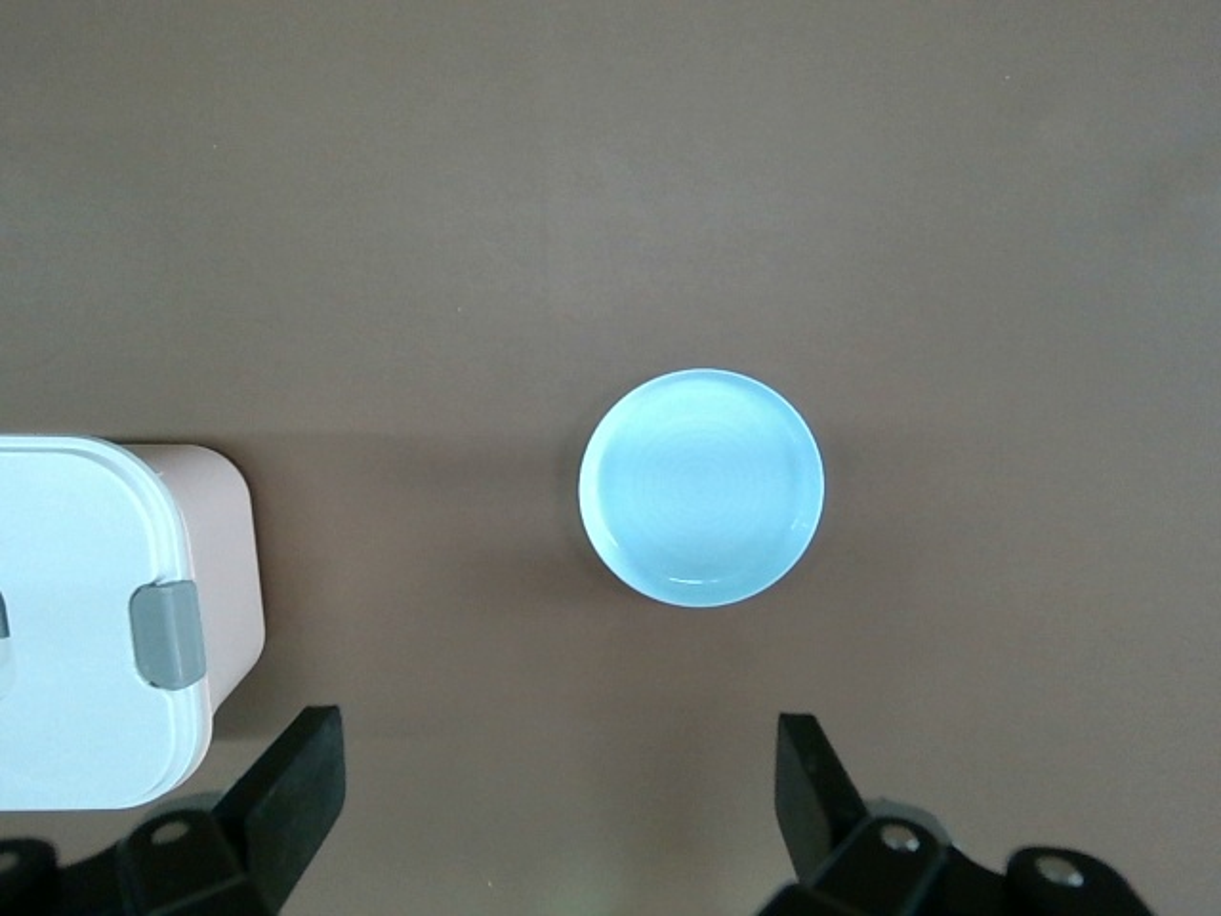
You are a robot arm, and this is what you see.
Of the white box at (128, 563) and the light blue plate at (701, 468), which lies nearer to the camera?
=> The white box
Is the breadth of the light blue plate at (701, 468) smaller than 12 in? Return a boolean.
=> True
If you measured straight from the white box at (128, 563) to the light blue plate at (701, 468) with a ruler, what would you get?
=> Approximately 38.3 cm
